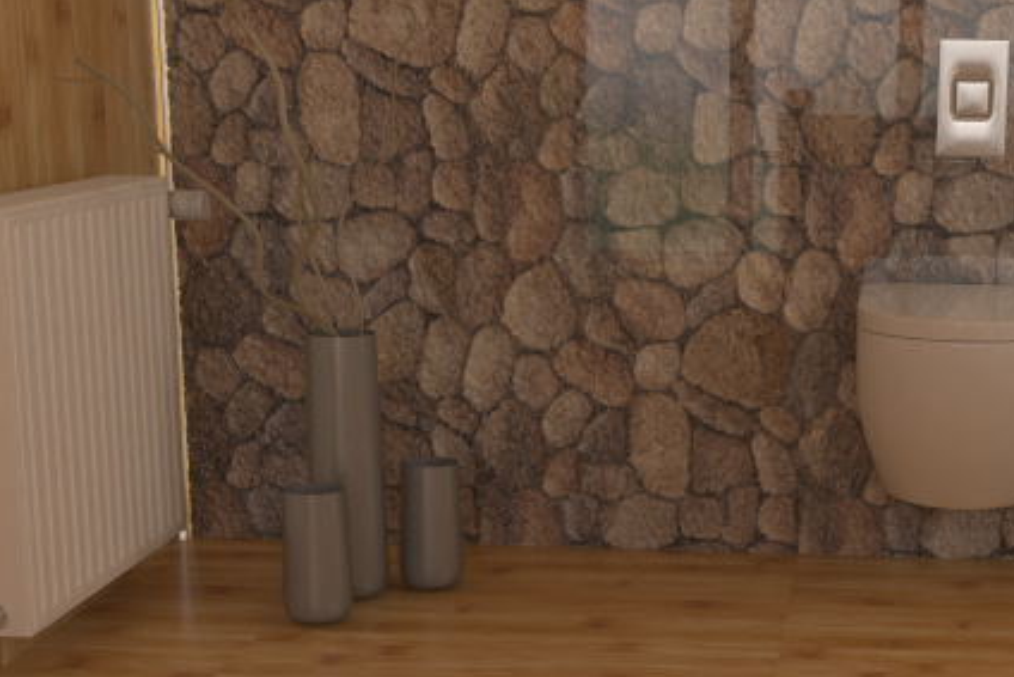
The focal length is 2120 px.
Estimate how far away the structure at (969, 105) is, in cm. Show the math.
Opposite edges: (975, 40), (970, 157)
Real span ≈ 20.4 cm
Span in pixels = √((975 − 970)² + (157 − 40)²) = 117 px
Distance from the camera = focal length × real span ÷ span in pixels = 2120 × 20.4 ÷ 117 = 369.6 cm
